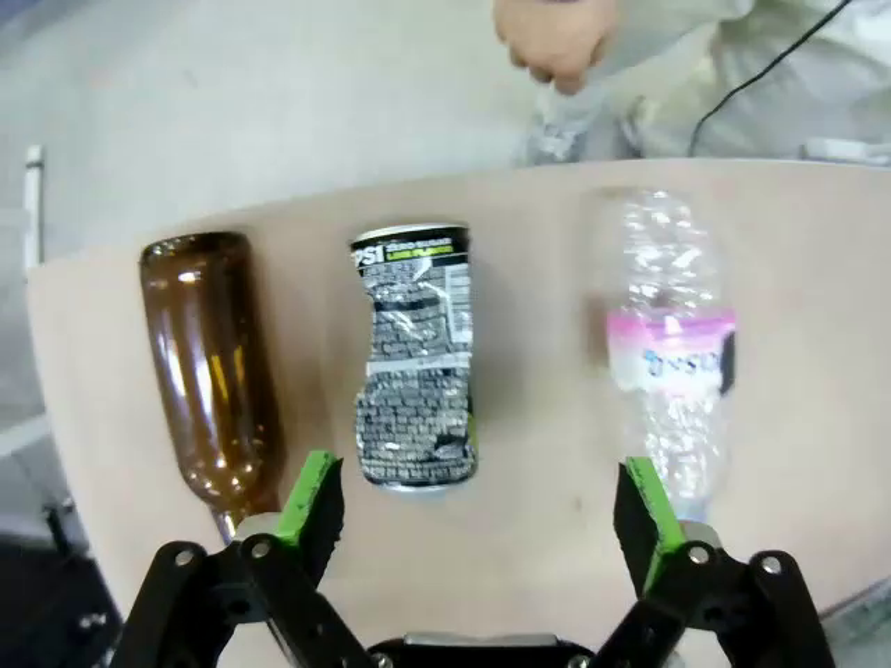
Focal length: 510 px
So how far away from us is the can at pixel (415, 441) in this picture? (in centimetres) About 20.1 centimetres
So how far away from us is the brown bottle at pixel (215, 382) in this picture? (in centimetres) About 19.5 centimetres
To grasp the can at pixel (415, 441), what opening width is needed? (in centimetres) About 4.0 centimetres
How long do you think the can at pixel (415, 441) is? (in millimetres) About 106 millimetres
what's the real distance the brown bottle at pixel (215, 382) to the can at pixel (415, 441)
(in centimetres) About 8.7 centimetres
